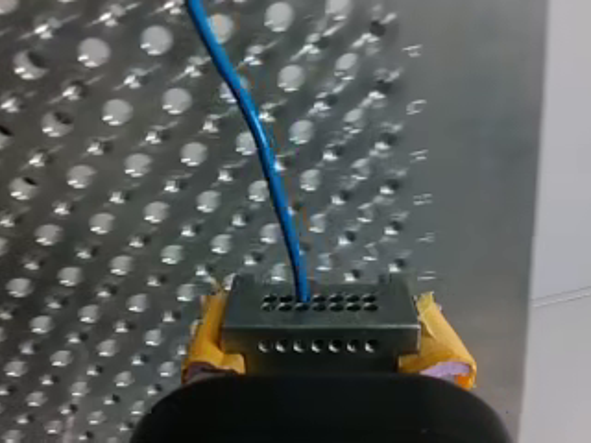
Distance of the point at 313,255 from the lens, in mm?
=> Roughly 231 mm from the viewpoint.
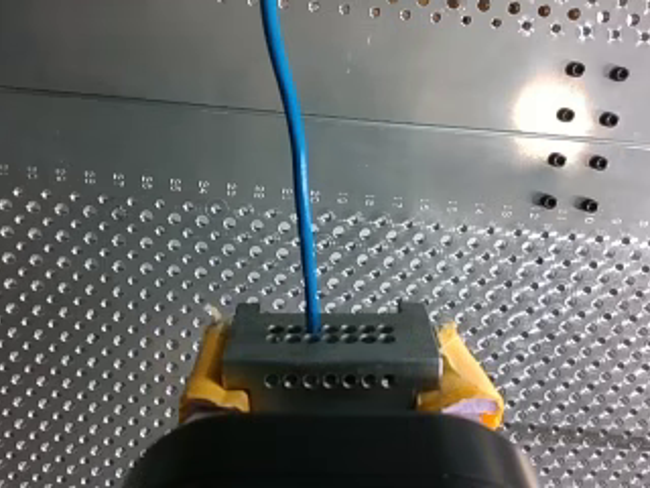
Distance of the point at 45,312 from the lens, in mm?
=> Roughly 463 mm from the viewpoint.
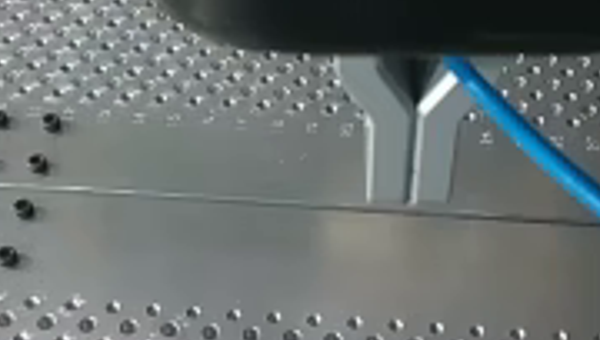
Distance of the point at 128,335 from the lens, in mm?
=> Roughly 501 mm from the viewpoint.
